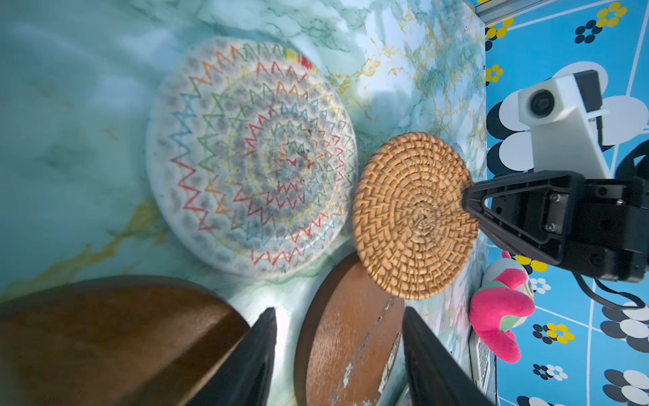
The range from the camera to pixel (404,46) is 20.7 cm.
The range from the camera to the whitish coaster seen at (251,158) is 10.0 cm.
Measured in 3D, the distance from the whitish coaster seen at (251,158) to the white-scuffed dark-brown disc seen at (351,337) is 12.2 cm.
